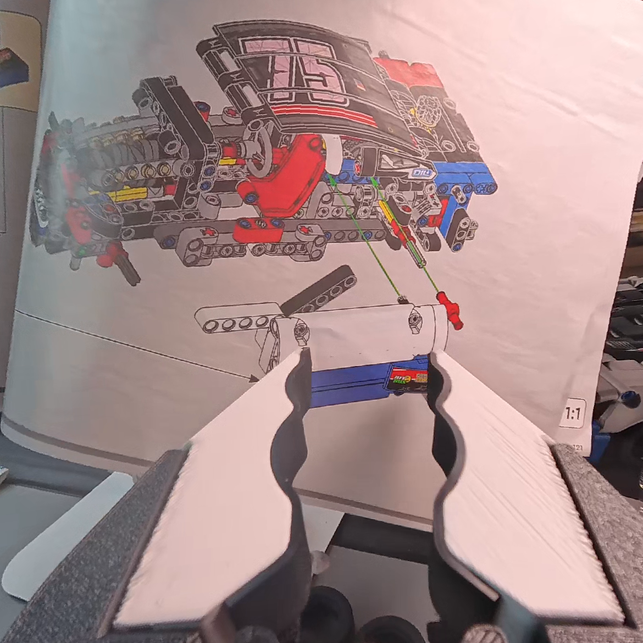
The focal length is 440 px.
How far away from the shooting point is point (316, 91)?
0.559 feet

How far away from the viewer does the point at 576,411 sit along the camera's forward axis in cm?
16.6

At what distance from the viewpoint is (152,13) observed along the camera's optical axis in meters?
0.180

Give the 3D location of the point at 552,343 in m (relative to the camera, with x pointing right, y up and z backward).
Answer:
(0.091, -0.010, -0.164)

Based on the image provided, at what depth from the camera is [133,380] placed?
17.4 cm

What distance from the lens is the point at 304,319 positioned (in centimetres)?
15.6

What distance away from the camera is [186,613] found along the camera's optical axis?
0.193 ft

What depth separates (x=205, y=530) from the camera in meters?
0.072

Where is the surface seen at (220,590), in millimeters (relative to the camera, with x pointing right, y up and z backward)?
(-15, -40, -61)

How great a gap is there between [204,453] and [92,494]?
37.2cm

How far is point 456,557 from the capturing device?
6.3 cm

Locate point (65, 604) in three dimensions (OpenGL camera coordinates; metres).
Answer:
(-0.037, -0.041, -0.062)

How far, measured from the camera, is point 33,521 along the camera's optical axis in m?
0.379
